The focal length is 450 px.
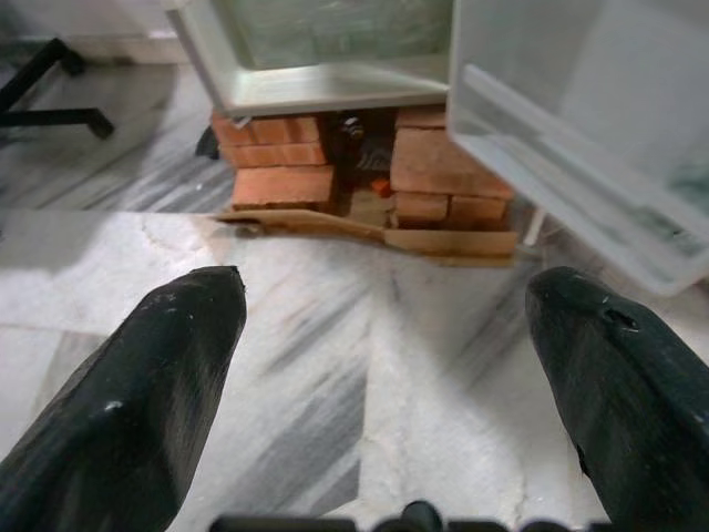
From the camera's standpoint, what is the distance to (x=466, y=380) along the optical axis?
2.522 ft

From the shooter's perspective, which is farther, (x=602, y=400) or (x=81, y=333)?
(x=81, y=333)

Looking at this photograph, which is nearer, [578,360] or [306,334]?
[578,360]

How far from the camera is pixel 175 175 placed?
106.6 centimetres

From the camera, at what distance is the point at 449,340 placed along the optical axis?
31.74 inches

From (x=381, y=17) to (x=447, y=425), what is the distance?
691mm

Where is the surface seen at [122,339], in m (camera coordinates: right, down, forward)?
(-0.034, 0.011, 0.065)

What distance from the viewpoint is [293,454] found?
74.9cm

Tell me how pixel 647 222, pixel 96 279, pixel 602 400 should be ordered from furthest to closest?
pixel 96 279 > pixel 647 222 > pixel 602 400

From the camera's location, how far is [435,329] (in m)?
0.819

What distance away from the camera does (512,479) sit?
685mm

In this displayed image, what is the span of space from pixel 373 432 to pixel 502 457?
20.7cm

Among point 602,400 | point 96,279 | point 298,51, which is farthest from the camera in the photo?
point 96,279

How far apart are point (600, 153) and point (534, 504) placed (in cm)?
51.0

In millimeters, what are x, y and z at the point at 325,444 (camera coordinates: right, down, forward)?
(-53, 301, 750)

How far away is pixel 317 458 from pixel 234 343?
0.714 meters

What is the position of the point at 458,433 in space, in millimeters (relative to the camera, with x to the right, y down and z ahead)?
(166, 275, 729)

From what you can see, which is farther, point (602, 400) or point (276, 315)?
point (276, 315)

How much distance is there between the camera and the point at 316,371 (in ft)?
2.658

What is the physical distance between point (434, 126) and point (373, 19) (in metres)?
0.207

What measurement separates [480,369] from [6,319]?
3.181 ft

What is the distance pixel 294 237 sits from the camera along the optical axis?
0.943m

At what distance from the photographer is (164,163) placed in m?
1.088
